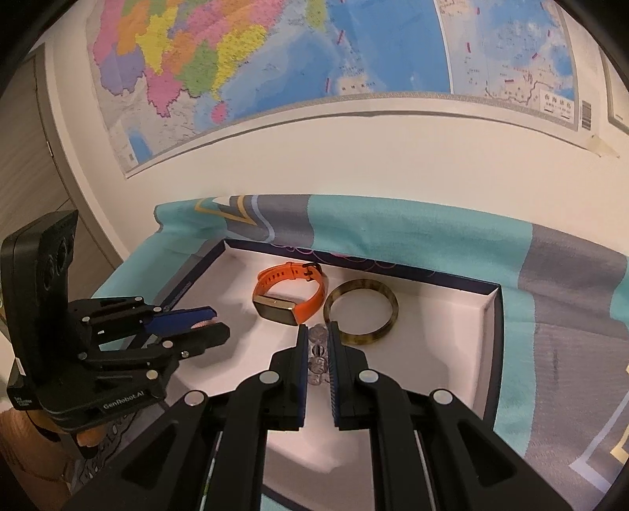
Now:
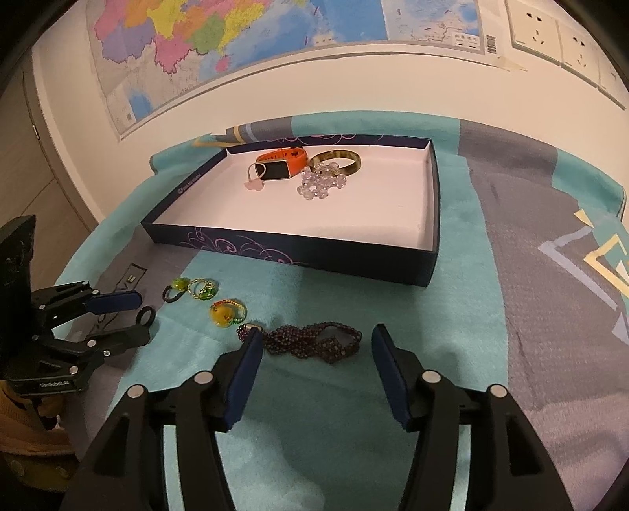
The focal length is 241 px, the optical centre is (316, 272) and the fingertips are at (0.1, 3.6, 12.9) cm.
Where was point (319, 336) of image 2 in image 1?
out of view
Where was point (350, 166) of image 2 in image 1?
[382, 329]
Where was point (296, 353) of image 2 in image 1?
out of view
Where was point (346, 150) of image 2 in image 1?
[379, 282]
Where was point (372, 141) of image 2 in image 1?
[418, 276]
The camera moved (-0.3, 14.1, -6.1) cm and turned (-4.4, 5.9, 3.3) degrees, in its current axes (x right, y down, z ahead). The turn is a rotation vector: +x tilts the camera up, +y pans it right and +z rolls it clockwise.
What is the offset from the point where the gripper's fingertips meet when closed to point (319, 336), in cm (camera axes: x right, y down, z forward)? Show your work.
Match in image 1: out of view, so can't triangulate
Depth by eye ≈ 13.1 cm
Right of the camera = (x − centre x) × depth ÷ focal length = (319 − 316) × 13.1 ÷ 241 = 0.2 cm
Down from the camera = (y − centre y) × depth ÷ focal length = (336 − 272) × 13.1 ÷ 241 = 3.5 cm
Offset = (right, down, depth) − fingertips = (0.2, 3.5, 13.1) − (0.1, 3.6, 12.9) = (0.1, -0.1, 0.2) cm
Is that point where the fingertips would close? yes
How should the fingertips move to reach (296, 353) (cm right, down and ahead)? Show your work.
Match in image 1: out of view, so can't triangulate
Depth by eye ≈ 13.1 cm
Right of the camera ≈ -1.1 cm
Down from the camera ≈ 4.7 cm
Offset = (right, down, depth) − fingertips = (-1.1, 4.7, 13.1) − (0.1, 3.6, 12.9) = (-1.2, 1.1, 0.2) cm
Is that point where the fingertips would close? maybe
